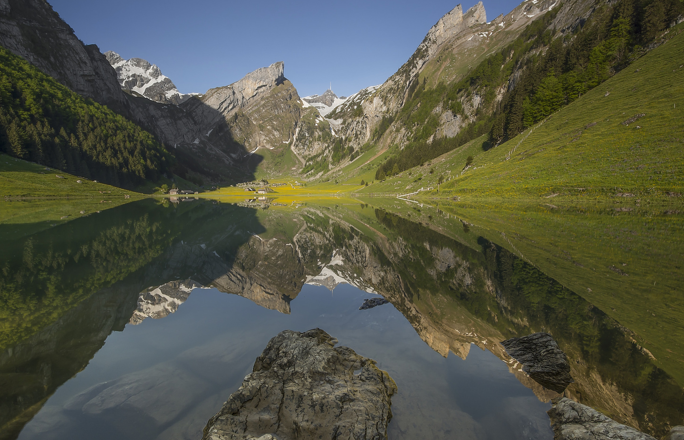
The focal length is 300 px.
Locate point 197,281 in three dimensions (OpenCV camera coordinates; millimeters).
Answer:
(-7935, 3419, 16386)

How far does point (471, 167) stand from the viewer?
78.8m

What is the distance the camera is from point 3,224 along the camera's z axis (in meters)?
30.9

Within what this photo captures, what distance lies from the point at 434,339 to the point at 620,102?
72496 mm

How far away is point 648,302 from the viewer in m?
11.1

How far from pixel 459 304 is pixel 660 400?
6596mm

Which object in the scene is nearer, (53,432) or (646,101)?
(53,432)

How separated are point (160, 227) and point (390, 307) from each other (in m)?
31.1

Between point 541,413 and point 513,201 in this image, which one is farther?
point 513,201

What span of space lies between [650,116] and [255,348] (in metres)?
67.3

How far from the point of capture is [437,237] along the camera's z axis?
25967 millimetres

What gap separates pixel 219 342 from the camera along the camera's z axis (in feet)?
32.8

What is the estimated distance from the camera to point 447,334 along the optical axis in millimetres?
10385

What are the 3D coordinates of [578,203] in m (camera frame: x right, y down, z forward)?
(34.18, -2.38, 42.83)

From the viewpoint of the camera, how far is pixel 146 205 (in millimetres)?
66658

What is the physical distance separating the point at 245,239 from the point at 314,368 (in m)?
24.7

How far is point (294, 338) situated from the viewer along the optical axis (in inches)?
353

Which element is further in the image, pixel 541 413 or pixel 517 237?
pixel 517 237

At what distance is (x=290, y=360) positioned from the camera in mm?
8055

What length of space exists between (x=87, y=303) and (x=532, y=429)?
15453 millimetres

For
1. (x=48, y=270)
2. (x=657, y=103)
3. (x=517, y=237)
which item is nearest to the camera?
(x=48, y=270)

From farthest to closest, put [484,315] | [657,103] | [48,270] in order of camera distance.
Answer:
[657,103]
[48,270]
[484,315]

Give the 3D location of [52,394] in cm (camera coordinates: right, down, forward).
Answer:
(-674, 408, 691)
